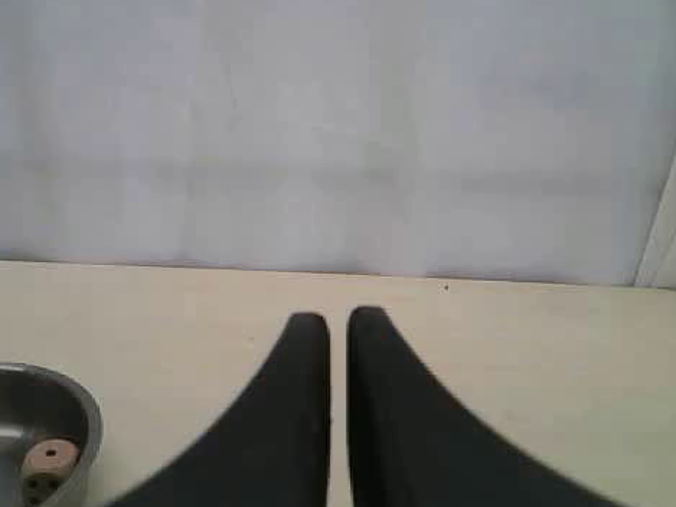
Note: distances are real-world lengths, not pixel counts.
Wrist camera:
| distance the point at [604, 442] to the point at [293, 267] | 34.6 centimetres |
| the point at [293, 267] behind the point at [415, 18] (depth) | 12.3 centimetres |
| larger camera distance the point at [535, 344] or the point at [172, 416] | the point at [535, 344] |
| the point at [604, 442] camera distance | 51.9 centimetres |
